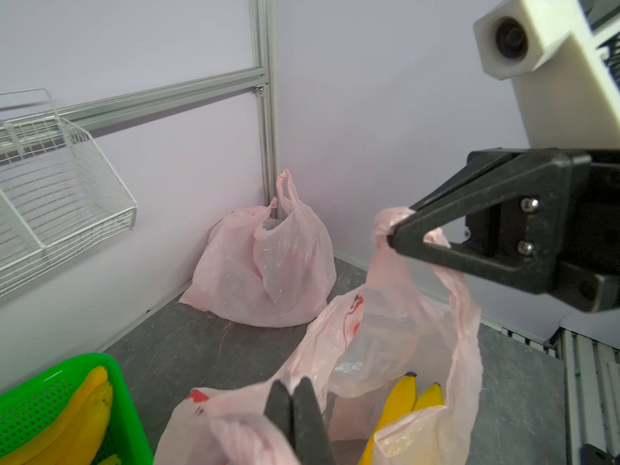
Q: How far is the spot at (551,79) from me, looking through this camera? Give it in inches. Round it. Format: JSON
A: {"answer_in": 5}
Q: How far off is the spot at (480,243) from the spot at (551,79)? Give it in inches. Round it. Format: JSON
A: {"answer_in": 3}
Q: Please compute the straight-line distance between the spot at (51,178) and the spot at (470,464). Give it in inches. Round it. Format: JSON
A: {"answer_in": 29}
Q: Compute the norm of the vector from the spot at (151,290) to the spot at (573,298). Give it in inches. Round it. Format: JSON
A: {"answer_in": 27}
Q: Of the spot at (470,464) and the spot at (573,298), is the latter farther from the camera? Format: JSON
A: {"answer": false}
